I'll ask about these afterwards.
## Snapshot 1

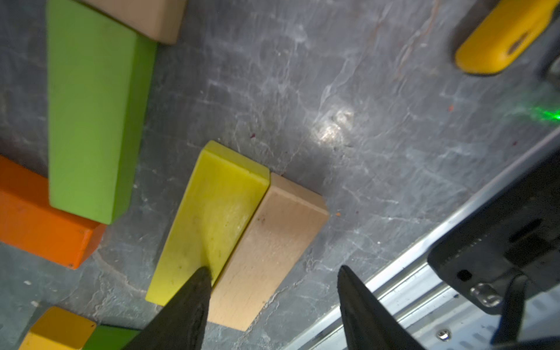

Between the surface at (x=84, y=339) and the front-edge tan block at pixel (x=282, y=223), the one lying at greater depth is the surface at (x=84, y=339).
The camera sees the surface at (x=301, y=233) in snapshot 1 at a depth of 8.9 cm.
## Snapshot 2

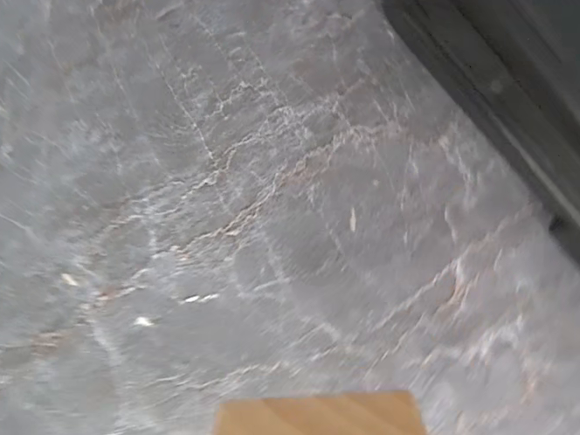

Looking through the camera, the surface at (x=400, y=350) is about 22.7 cm away.
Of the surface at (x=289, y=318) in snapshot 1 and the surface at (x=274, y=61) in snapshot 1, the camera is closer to the surface at (x=274, y=61) in snapshot 1.
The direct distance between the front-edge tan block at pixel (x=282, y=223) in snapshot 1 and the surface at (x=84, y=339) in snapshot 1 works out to 15.4 cm.
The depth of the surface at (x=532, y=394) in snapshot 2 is 22.7 cm.
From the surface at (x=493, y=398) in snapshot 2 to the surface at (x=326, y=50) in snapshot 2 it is 14.3 cm.
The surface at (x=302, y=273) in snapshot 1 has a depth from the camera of 12.2 cm.
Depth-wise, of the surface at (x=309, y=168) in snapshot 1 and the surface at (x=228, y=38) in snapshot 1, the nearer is the surface at (x=228, y=38) in snapshot 1.
